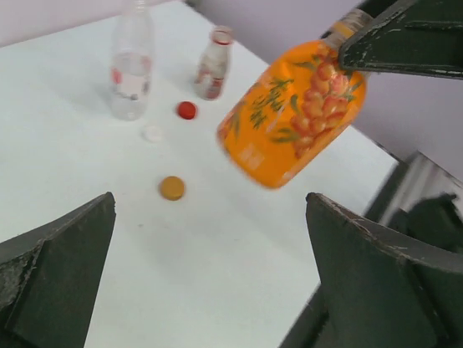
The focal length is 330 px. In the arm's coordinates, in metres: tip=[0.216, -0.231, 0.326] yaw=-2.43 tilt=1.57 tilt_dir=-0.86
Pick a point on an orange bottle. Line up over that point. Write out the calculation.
Orange bottle: pixel (302, 102)
Going straight down, the gripper lands at: (146, 340)
Error right in the picture: about 0.054 m
Error up in the picture: about 0.068 m
Picture right, in the arm's axes = (cos(yaw), sin(yaw)) = (cos(-2.43), sin(-2.43)) = (-0.757, -0.653)
Picture up, in the arm's axes = (-sin(yaw), cos(yaw)) = (0.653, -0.757)
Move = error right * picture right + error up * picture up = 0.054 * (-0.757, -0.653) + 0.068 * (0.653, -0.757) = (0.004, -0.087) m
Goal = tip + move = (0.216, -0.231) + (0.004, -0.087) = (0.220, -0.318) m
Distance to move = sqrt(0.004^2 + (-0.087)^2) = 0.087 m
Lined up before the move (within 0.02 m)? 0.087 >= 0.02, so no
